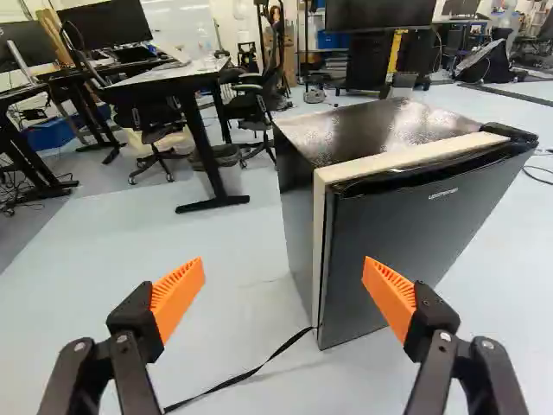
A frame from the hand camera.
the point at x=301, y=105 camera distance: 136.8in
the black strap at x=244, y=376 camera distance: 30.9in
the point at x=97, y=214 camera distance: 65.5in
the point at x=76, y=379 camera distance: 3.3in
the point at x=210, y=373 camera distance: 31.6in
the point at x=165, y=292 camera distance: 5.2in
